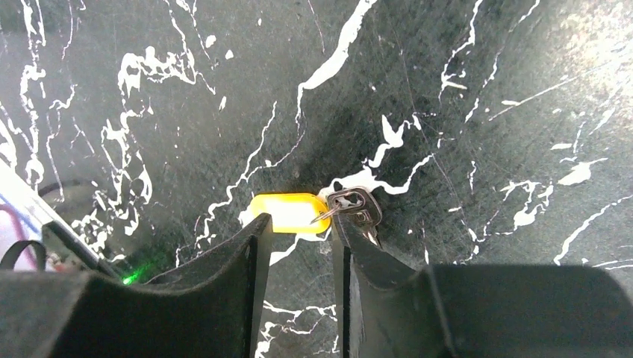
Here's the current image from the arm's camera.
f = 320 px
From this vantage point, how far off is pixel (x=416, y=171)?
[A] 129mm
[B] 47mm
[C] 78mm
A
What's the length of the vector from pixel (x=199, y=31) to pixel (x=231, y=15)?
21mm.
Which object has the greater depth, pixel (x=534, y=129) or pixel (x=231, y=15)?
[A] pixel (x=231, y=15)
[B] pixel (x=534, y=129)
A
